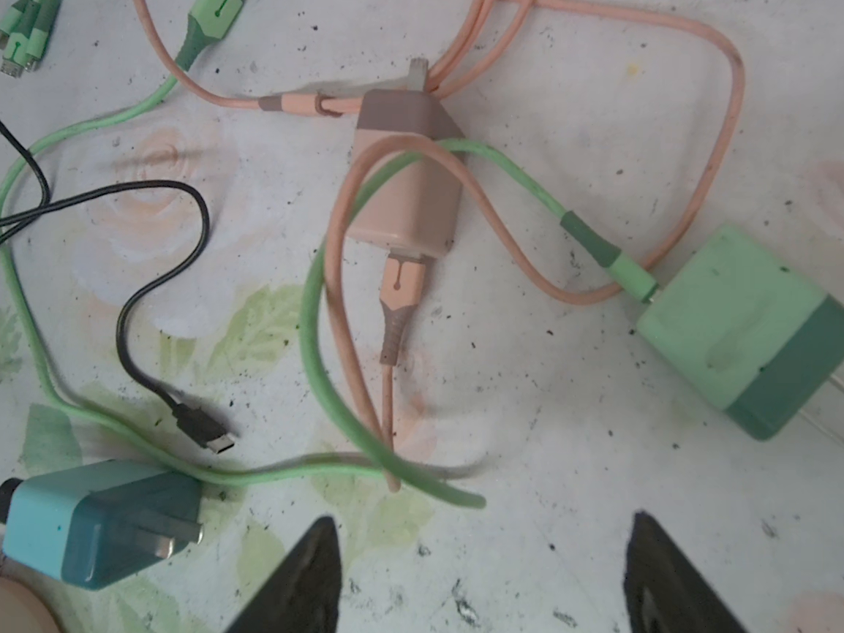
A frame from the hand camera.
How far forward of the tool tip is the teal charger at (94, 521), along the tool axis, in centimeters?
4.8cm in the pointing direction.
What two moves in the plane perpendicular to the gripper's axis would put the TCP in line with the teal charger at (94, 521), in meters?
It's 0.126m left and 0.056m down.
